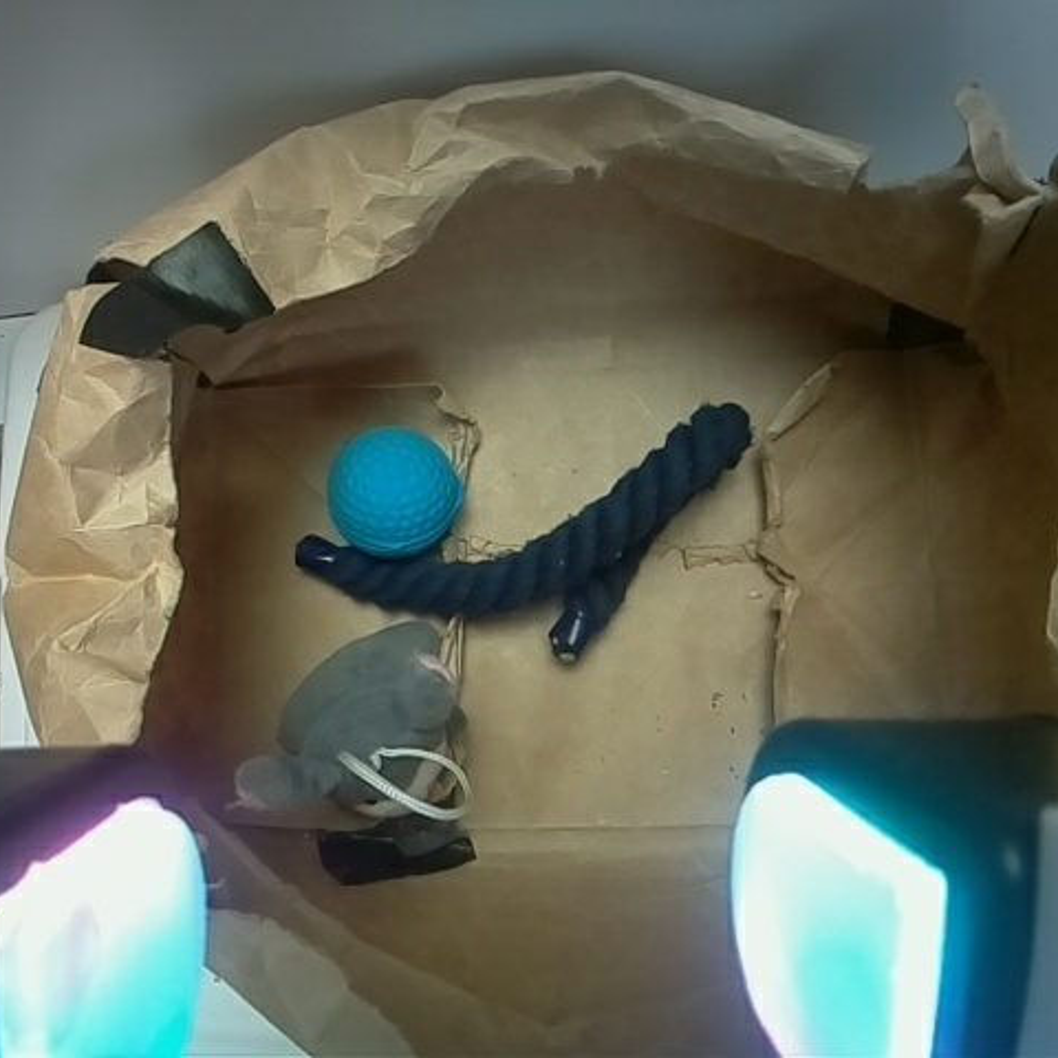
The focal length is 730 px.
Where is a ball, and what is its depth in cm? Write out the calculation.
Position in the image: (397, 486)
Edge pixels: (329, 492), (463, 492)
Apparent span = 463 - 329 = 134 px
Physical span ≈ 4.2 cm
Distance = focal length * physical span / apparent span = 730 * 4.2 / 134 = 22.9 cm
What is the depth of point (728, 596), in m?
0.24
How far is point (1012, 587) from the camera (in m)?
0.21
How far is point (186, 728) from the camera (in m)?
0.25
